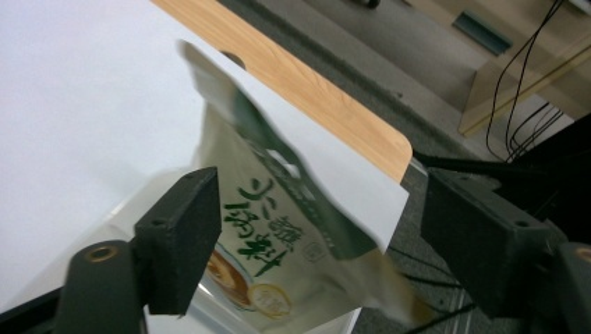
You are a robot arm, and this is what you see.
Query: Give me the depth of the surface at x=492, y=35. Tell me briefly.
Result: Estimated at 1071 millimeters.
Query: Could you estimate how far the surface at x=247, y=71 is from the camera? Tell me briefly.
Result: Somewhere near 361 millimeters.
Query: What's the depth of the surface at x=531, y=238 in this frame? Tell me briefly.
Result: Estimated at 65 millimeters.
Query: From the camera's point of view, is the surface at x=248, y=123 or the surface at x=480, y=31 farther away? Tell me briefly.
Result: I'd go with the surface at x=480, y=31.
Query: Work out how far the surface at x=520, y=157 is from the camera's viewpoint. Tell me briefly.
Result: Roughly 1024 millimeters.
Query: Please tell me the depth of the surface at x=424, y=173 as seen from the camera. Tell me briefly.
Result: The surface at x=424, y=173 sits about 1259 millimeters away.
